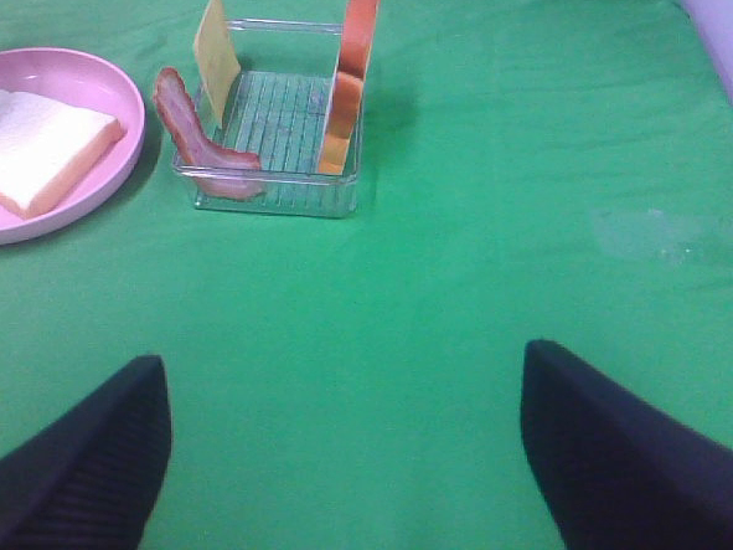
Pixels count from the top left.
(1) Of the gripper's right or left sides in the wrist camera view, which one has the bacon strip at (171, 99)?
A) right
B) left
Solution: B)
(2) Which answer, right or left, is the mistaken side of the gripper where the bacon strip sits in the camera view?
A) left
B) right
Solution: B)
